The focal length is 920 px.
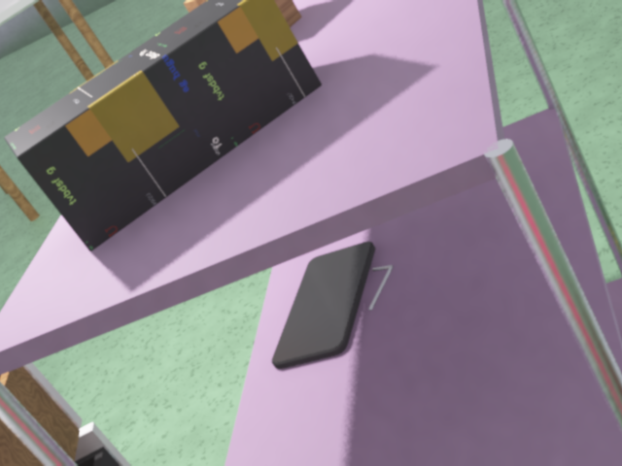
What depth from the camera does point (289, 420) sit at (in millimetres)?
725

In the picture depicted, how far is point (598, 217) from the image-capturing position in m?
0.98

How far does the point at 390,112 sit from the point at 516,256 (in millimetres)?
287

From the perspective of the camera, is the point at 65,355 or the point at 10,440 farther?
the point at 65,355

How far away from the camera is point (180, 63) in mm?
552

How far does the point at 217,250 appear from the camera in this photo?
47.1 cm

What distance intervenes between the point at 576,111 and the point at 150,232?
1019 millimetres

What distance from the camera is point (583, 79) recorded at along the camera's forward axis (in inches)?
58.13

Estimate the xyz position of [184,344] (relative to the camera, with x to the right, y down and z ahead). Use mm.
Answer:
(-197, 173, 1438)

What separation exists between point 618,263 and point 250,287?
2.114 feet

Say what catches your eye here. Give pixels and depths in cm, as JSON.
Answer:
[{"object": "phone", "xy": [325, 307], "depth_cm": 81.6}, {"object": "box", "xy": [163, 114], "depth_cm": 55.6}, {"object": "hex key", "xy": [382, 284], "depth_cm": 81.0}]

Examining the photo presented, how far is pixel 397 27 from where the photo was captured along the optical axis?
2.001ft

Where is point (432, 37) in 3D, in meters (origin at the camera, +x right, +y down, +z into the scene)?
(0.075, -0.120, 0.563)

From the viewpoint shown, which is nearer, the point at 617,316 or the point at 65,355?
the point at 617,316

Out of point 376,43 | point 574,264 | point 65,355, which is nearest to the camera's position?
point 376,43

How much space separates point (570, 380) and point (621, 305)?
0.42 metres

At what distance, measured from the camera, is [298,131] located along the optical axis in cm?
54.8

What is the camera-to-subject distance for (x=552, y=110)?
0.91 meters
